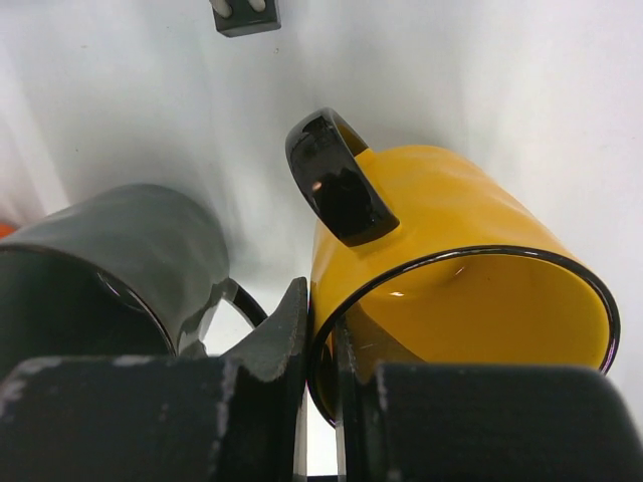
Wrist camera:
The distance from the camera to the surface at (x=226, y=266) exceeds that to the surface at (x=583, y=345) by 4 in.
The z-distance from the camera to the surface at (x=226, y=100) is 7 in.
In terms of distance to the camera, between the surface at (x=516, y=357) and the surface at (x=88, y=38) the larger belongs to the surface at (x=88, y=38).
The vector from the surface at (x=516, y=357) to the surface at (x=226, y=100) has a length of 6 in.
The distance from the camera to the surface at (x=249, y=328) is 9 in.
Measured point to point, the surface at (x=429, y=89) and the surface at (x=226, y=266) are 5 in apart.
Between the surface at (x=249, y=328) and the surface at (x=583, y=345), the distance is 7 in.
